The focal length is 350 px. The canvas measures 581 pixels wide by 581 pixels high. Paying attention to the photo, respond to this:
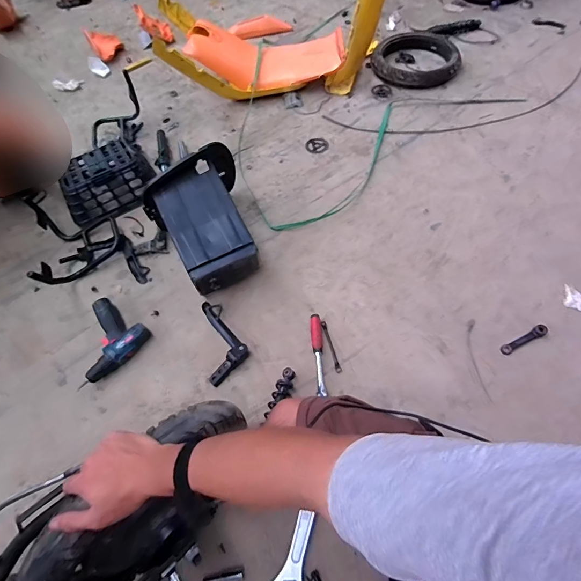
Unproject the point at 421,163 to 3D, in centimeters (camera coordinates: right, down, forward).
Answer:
(44.7, -43.6, 118.6)

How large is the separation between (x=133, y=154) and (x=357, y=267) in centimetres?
82.0

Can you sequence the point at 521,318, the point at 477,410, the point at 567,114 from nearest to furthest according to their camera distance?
the point at 477,410, the point at 521,318, the point at 567,114

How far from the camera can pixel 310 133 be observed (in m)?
1.321

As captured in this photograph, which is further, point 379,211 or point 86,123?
point 86,123

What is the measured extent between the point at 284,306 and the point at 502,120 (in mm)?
1081

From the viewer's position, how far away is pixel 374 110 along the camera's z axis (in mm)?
1347

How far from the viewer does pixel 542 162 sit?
116.2 cm

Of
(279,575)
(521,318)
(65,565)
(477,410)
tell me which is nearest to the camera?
(65,565)

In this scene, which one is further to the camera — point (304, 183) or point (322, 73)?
point (322, 73)

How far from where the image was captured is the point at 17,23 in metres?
1.951

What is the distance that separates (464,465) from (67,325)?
1065mm

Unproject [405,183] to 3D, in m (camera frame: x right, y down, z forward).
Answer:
(0.378, -0.353, 1.148)

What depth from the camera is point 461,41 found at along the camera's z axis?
1.527 metres

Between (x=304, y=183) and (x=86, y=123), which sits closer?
(x=304, y=183)

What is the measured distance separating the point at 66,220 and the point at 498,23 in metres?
2.053

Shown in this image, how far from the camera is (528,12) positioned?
1.626 m

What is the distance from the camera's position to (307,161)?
1243 millimetres

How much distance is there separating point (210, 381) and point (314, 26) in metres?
1.797

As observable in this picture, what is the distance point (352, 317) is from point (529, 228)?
0.601 m

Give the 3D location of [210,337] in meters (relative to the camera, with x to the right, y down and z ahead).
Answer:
(-0.212, 0.122, 0.939)

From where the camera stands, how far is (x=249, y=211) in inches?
44.56

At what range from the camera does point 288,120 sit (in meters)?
1.364
